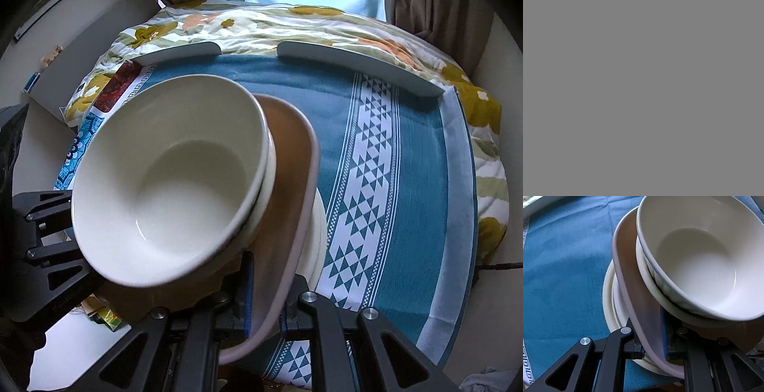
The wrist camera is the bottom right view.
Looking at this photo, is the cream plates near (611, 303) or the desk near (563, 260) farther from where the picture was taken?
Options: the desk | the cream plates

the desk

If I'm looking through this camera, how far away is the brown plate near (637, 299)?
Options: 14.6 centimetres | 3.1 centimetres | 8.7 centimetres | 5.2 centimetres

8.7 centimetres

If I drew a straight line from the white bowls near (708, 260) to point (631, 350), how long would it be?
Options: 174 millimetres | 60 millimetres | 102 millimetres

102 millimetres

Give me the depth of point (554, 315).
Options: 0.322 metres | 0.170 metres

0.170 metres

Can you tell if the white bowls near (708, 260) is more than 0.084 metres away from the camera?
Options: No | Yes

Yes

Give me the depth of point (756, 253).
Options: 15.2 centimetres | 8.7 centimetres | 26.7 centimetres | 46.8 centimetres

8.7 centimetres

